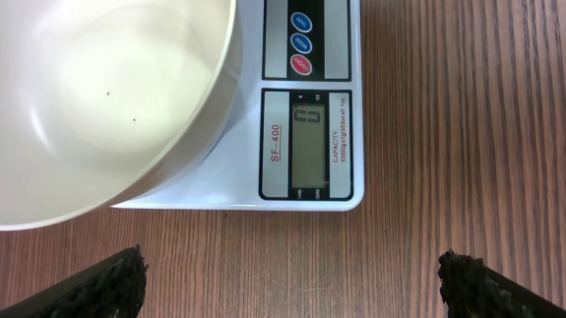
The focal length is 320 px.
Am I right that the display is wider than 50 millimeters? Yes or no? No.
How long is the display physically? Approx. 51 millimeters.
